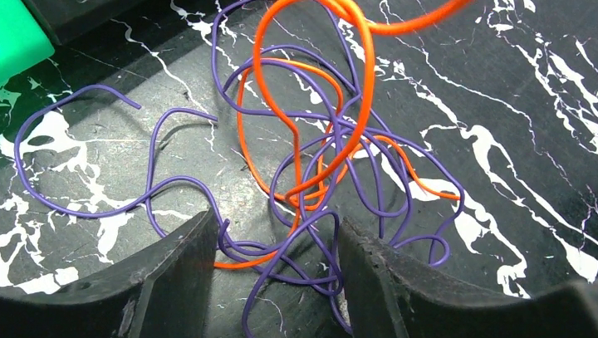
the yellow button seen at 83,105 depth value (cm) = yellow button not visible
point 537,15–point 293,219 distance (cm) = 21.6
